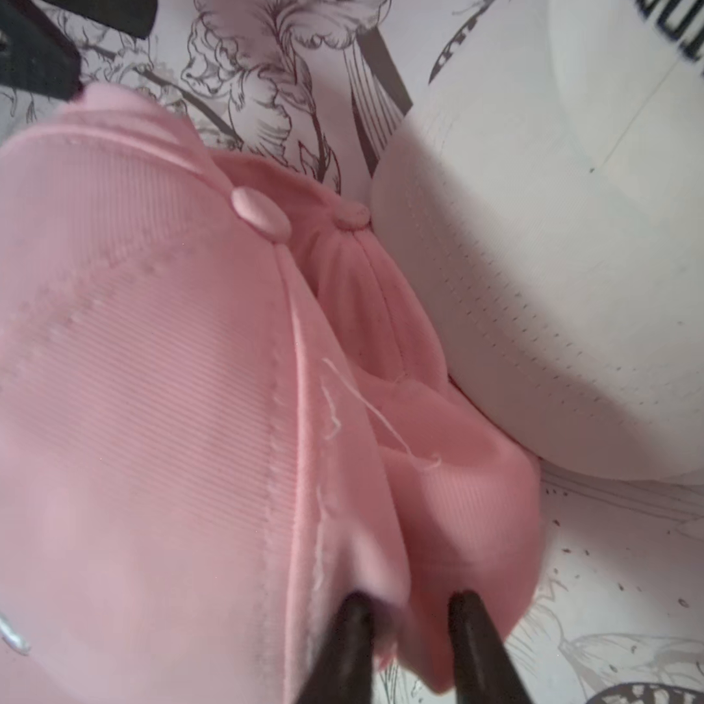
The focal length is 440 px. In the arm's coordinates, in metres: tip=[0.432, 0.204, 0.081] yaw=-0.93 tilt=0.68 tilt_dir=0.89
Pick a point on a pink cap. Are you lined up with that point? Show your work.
Pink cap: at (202, 450)
Spot straight below the gripper: (412, 621)
Offset right in the image ≈ -0.031 m
Offset up in the image ≈ 0.033 m
Image right, in the arm's axes = (cos(yaw), sin(yaw)) = (cos(-0.93), sin(-0.93)) = (0.598, -0.802)
Image up, in the arm's axes = (-sin(yaw), cos(yaw)) = (0.802, 0.598)
Move = offset right × image right + offset up × image up = -0.031 × (0.598, -0.802) + 0.033 × (0.802, 0.598) = (0.008, 0.045) m
New position = tip + move = (0.432, 0.204) + (0.008, 0.045) = (0.440, 0.249) m
Length of the move = √(0.008² + 0.045²) = 0.046 m
Lined up (within 0.02 m)? 0.046 ≥ 0.02, so no
